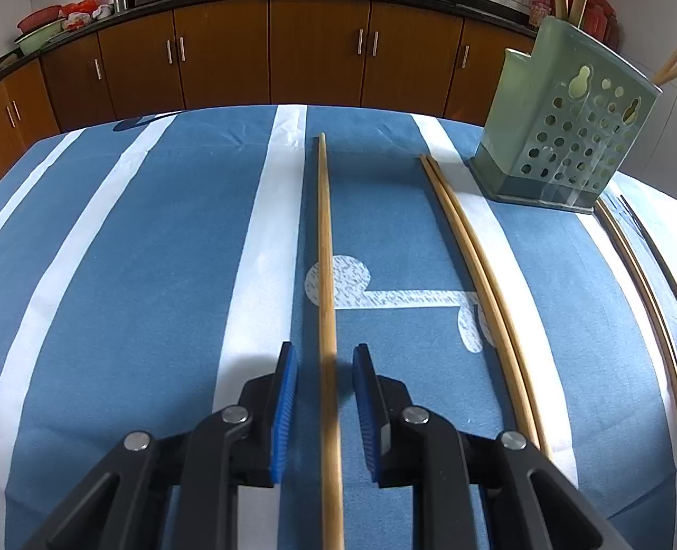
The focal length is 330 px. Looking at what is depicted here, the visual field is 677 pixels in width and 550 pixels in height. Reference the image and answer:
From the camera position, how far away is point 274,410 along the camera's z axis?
75 mm

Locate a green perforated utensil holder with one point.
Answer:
(566, 143)

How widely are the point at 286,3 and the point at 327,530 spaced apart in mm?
1324

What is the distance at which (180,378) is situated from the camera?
0.379ft

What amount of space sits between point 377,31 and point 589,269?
1.200 m

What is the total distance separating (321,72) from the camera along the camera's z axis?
3.592 feet

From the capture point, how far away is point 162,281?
5.68 inches

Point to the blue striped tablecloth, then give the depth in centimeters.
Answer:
(141, 275), 14.5 centimeters

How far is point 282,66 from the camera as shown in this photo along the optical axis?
3.481ft

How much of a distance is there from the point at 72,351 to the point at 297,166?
0.180 meters

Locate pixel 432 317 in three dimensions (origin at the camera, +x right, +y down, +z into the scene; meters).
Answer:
(0.044, 0.020, 0.146)

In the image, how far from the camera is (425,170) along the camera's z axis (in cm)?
22.5

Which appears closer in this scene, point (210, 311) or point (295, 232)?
point (210, 311)

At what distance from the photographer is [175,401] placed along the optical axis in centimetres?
10.9

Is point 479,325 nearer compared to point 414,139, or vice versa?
point 479,325

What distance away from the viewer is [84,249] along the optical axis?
15.2cm

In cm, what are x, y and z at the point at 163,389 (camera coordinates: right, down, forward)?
(-7.0, 4.6, 11.1)

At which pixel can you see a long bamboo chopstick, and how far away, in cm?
(326, 270), 15.4 cm

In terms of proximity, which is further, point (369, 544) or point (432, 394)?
point (432, 394)

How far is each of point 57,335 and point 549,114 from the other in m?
0.310
